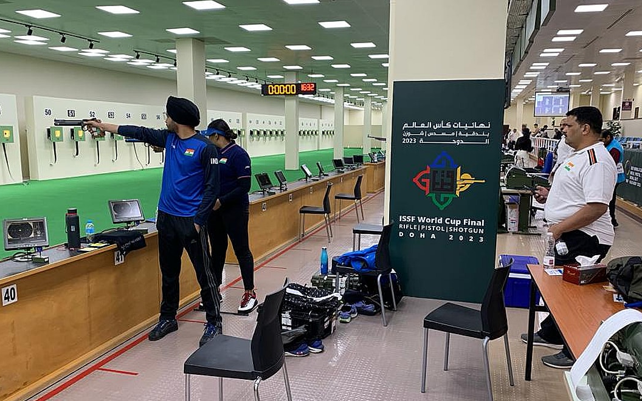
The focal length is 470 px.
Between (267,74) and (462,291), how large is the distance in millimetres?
14802

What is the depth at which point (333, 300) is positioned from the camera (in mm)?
3601

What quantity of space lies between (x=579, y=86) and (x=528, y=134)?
559 inches

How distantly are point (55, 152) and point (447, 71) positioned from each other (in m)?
12.5

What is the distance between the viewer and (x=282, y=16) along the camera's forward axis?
8.72 metres

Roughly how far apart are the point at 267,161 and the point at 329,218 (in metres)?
13.6

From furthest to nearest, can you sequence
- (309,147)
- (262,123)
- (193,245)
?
(309,147) > (262,123) > (193,245)

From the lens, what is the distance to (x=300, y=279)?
4.95 metres

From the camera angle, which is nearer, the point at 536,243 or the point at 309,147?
the point at 536,243

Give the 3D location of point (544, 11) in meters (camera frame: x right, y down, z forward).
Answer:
(2.71, -2.29, 5.57)

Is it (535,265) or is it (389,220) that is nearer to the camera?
(535,265)

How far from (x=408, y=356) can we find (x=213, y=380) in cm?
132

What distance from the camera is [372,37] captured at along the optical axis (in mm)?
10708

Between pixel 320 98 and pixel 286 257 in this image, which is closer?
pixel 286 257

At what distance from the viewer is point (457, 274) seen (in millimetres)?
4203

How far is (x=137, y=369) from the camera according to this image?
303cm

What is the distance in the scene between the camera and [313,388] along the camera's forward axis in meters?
2.82

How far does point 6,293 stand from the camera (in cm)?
257

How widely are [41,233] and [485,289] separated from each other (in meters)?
3.49

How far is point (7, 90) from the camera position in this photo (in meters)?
13.2

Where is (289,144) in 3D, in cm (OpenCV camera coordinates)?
(-111, -198, 1657)

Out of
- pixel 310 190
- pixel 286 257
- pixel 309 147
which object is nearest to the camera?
pixel 286 257

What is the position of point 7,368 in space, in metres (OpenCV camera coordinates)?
(-1.72, 0.92, 2.59)
